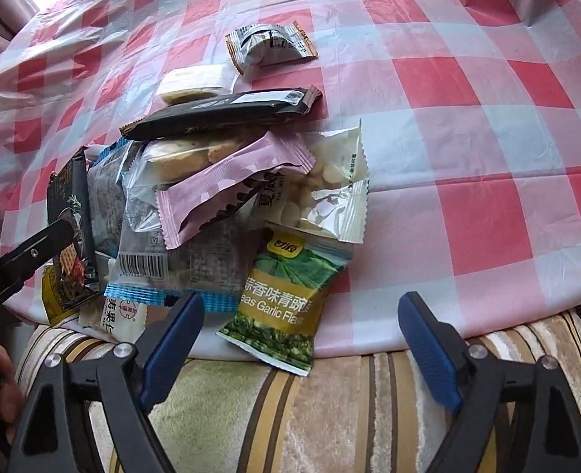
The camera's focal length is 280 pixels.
Is the striped towel seen at [297, 426] in front of the worktop seen at [501, 172], as seen from the camera? (yes/no)
yes
Is the small grey sachet seen at [270, 45] in front of the long black bar seen at [225, 113], as seen from the camera? (yes/no)
no
Is pixel [511, 90] in front of pixel [404, 35], as seen from the camera? (yes/no)
yes
Is pixel [433, 21] in front of the pink wrapper seen at [229, 183], as seen from the camera? (yes/no)
no
Is pixel [108, 98] in front of pixel [362, 370], as seen from the camera? (yes/no)
no
When you look at this picture and think about how far things are from the camera, which would you say is nearer, the green garlic pea packet seen at [286, 301] or pixel [176, 122]?
green garlic pea packet seen at [286, 301]
What is the depth value of pixel [382, 267] (cm)?
14.0
Estimate, in the real 3D scene, the distance from the pink wrapper seen at [229, 183] to the striped towel seen at [297, 426]. (in cm)
10.8
